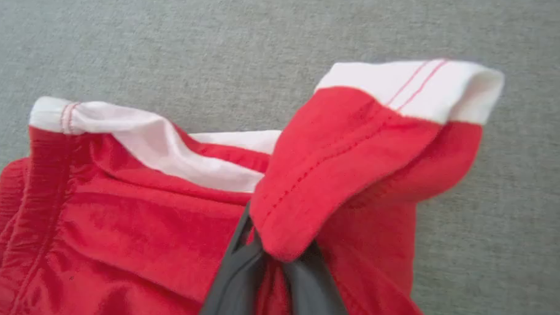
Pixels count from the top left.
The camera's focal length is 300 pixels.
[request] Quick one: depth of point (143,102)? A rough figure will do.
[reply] ~20 cm.
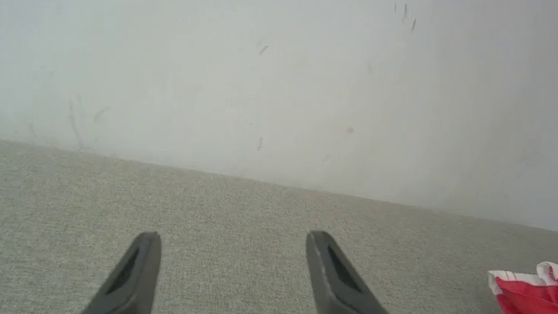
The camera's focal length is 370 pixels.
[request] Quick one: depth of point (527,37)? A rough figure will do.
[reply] ~54 cm.
